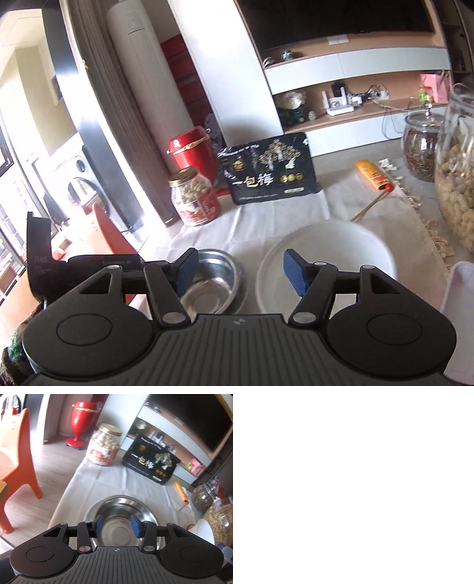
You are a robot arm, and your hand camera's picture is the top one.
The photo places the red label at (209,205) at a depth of 60.5 cm.
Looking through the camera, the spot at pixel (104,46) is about 110.4 cm away.
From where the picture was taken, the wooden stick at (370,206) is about 41.9 cm away.
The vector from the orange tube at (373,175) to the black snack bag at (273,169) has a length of 26.3 cm.
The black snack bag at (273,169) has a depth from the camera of 55.3 cm.
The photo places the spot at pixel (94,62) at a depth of 103.3 cm.
